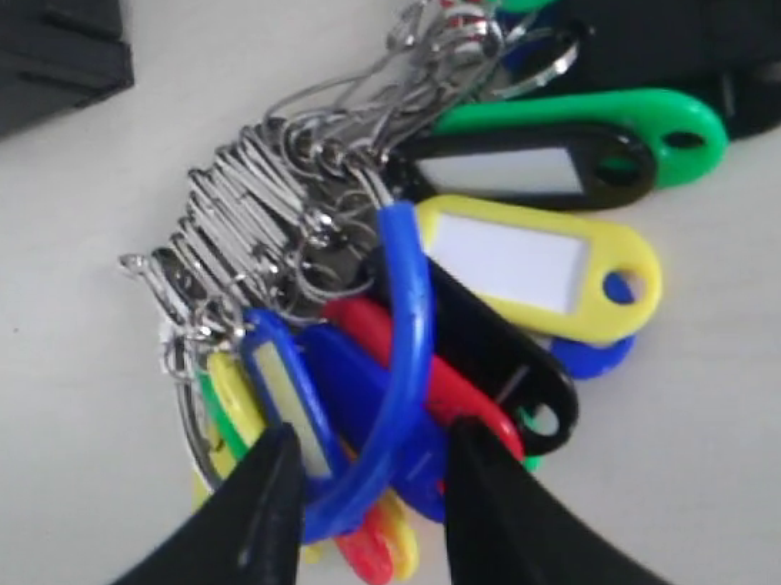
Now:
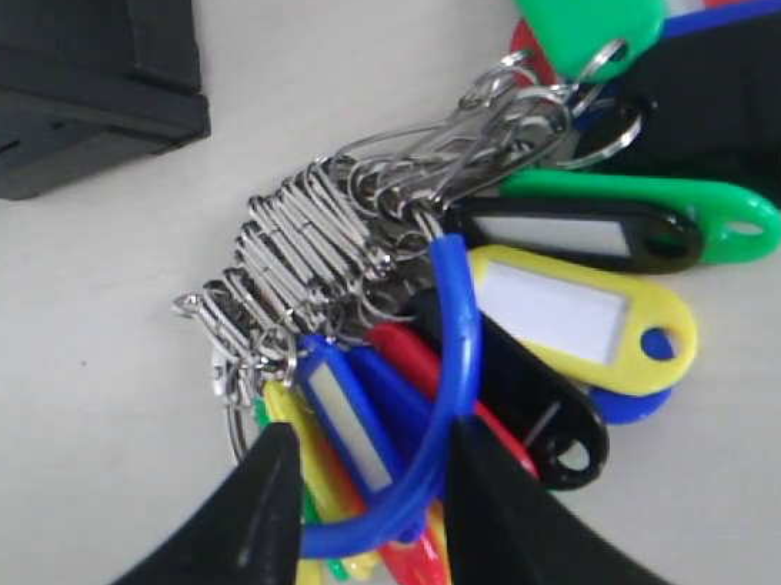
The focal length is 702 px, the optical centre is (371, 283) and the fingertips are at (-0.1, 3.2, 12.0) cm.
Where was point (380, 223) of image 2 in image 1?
[319, 184]
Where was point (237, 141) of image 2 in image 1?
[164, 92]
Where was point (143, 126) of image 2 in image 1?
[61, 74]
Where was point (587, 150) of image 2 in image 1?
[524, 75]
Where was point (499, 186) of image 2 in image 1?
[437, 122]
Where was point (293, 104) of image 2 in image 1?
[219, 51]
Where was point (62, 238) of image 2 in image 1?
out of view
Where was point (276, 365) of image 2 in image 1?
[220, 337]
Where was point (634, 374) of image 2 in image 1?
[597, 321]
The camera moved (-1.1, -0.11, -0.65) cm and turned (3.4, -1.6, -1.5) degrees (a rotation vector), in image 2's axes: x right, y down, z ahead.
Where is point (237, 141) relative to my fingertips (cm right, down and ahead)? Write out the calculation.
Same point in image 1: (164, 92)
Lens distortion: small
With the camera's turn undone = (164, 92) rotated by (-3.4, 1.6, 1.5) degrees = (192, 132)
Disparity in x = 192 − 237 = -45 px
Pixels from centre = 192 − 371 = -179 px
Depth = (focal length × move right − pixels from centre × move ahead) / disparity = (702 × (-1.1) − (-179) × (-0.65)) / (-45) = (-772.2 − 116.35) / (-45) = -888.55 / (-45) = 19.7 cm
Right of the camera = (x − centre x) × depth / focal length = (237 − 371) × 19.7 / 702 = -3.8 cm
Down from the camera = (y − centre y) × depth / focal length = (141 − 283) × 19.7 / 702 = -4.0 cm
Offset = (right, down, depth) − fingertips = (-3.8, -4.0, 19.7) − (-0.1, 3.2, 12.0) = (-3.7, -7.2, 7.7) cm
Is that point where the fingertips would close? no
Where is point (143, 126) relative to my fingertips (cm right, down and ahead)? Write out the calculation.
Same point in image 1: (61, 74)
Lens distortion: small
With the camera's turn undone = (61, 74) rotated by (-3.4, 1.6, 1.5) degrees = (94, 113)
Disparity in x = 94 − 143 = -49 px
Pixels from centre = 94 − 371 = -277 px
Depth = (focal length × move right − pixels from centre × move ahead) / disparity = (702 × (-1.1) − (-277) × (-0.65)) / (-49) = (-772.2 − 180.05) / (-49) = -952.25 / (-49) = 19.4 cm
Right of the camera = (x − centre x) × depth / focal length = (143 − 371) × 19.4 / 702 = -6.3 cm
Down from the camera = (y − centre y) × depth / focal length = (126 − 283) × 19.4 / 702 = -4.3 cm
Offset = (right, down, depth) − fingertips = (-6.3, -4.3, 19.4) − (-0.1, 3.2, 12.0) = (-6.2, -7.5, 7.4) cm
Is that point where the fingertips would close? no
